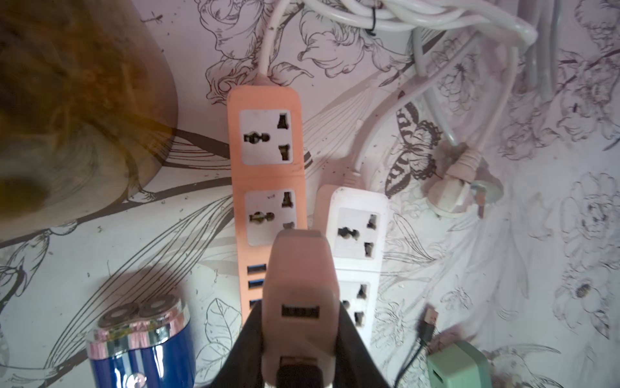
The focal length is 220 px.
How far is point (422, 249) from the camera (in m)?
0.210
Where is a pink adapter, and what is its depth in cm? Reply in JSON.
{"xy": [299, 269], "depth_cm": 7.7}
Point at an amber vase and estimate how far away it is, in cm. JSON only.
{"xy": [70, 111], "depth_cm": 8.0}
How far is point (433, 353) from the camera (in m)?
0.215
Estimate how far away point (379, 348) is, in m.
0.205
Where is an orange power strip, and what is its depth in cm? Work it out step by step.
Location: (266, 161)
Opposite edges: (233, 204), (305, 200)
Apparent span = sqrt((305 - 233)^2 + (204 - 200)^2) = 72 px
True span ≈ 4.8 cm
Depth = focal length * true span / apparent span = 220 * 4.8 / 72 = 14.7 cm
